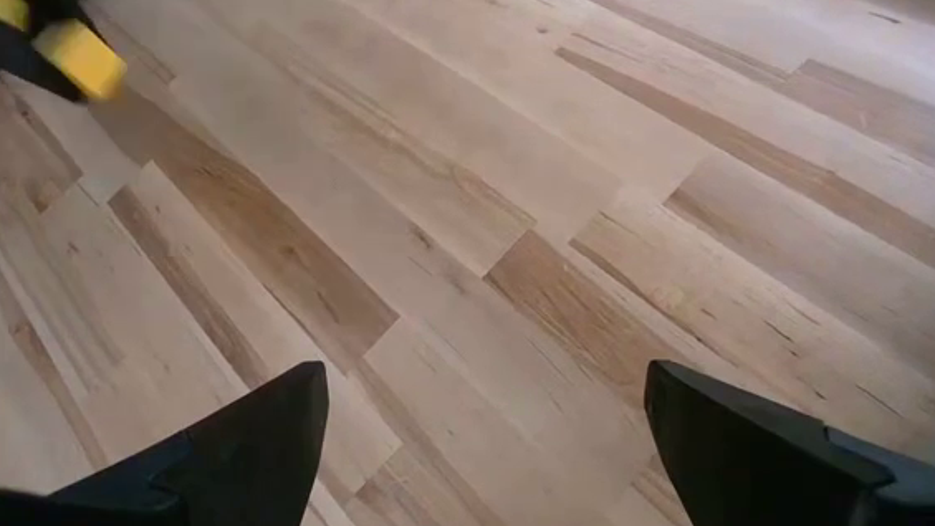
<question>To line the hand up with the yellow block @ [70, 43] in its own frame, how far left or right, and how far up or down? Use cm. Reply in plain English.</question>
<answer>Move the gripper 24.0 cm to the left and 8.3 cm up.</answer>
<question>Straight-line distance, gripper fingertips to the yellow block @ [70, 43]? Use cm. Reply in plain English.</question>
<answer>The gap is 36.5 cm.</answer>
